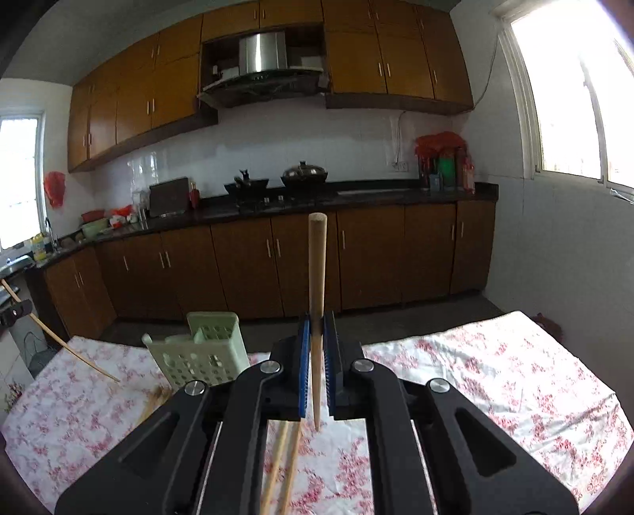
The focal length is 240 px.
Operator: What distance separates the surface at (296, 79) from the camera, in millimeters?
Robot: 1300 mm
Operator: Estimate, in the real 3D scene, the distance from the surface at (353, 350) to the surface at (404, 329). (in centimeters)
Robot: 150.7 cm
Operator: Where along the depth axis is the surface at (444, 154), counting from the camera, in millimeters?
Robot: 1591 mm
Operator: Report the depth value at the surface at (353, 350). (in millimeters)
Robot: 92 mm
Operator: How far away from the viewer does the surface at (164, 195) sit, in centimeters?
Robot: 178.1 cm
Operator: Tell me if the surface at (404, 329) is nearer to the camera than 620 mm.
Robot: nope
